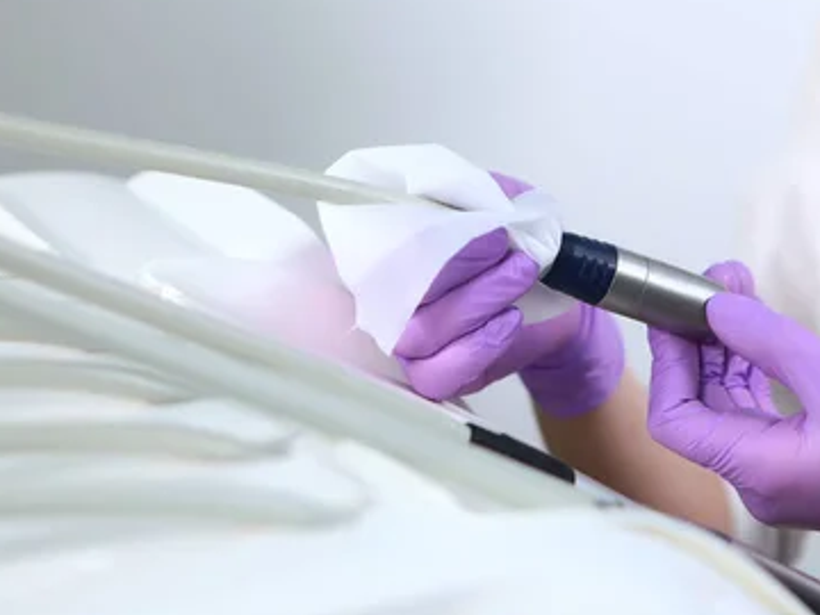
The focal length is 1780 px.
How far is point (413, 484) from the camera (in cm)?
47.3
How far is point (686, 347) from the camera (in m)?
0.685
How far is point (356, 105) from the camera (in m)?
0.968
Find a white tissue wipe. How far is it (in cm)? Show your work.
Position in the image: (429, 233)
Edge pixels: (326, 235), (561, 228)
Size in pixels = sqrt((561 - 326)^2 + (235 - 228)^2) = 235 px
Physical size ≈ 7.8 cm
Depth = focal length * physical size / size in pixels = 1780 * 7.8 / 235 = 59.1 cm
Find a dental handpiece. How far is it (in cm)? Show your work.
Position in the image: (632, 285)
Edge pixels: (554, 258), (704, 313)
Size in pixels = sqrt((704 - 554)^2 + (313 - 258)^2) = 160 px
Physical size ≈ 5.8 cm
Depth = focal length * physical size / size in pixels = 1780 * 5.8 / 160 = 64.5 cm
